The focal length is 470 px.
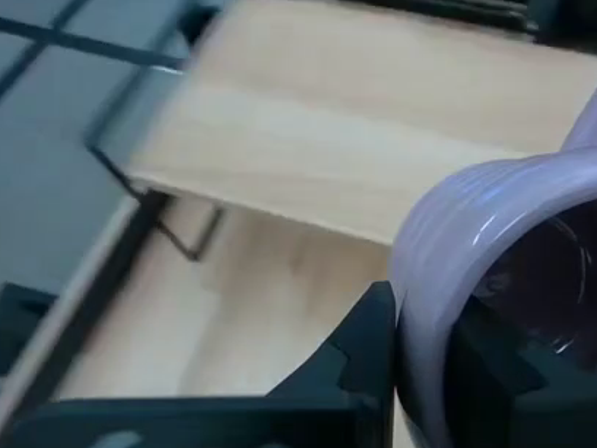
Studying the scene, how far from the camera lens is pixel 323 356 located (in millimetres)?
69

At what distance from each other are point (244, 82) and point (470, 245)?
0.997ft

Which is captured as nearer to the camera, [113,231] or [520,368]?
[520,368]

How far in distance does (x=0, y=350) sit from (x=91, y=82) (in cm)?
130.7

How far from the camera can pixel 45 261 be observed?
57.09 inches

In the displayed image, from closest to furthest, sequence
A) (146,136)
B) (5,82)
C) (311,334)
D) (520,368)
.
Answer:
(520,368), (146,136), (311,334), (5,82)

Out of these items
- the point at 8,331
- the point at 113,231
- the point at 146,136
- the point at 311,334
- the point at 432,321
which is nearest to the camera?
the point at 432,321

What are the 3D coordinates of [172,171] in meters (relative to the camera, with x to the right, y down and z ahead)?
(-0.082, -0.035, 0.330)

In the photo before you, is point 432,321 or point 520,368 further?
point 432,321

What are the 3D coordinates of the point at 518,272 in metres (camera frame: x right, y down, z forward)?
(0.067, 0.015, 0.135)

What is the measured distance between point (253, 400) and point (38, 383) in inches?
17.56

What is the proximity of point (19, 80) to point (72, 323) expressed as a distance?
1724mm

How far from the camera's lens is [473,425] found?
2.94 inches

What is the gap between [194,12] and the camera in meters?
0.573

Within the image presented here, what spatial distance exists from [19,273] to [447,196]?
156.2cm

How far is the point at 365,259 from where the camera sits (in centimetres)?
43.8

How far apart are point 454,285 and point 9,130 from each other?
6.359 ft

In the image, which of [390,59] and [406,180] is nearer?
[406,180]

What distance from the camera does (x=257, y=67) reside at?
362 mm

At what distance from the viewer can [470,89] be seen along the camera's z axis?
1.074 feet

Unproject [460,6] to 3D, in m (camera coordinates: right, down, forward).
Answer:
(0.200, -0.270, 0.559)

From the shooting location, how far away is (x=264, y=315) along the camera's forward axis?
16.77 inches

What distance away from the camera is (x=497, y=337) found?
7.1 cm
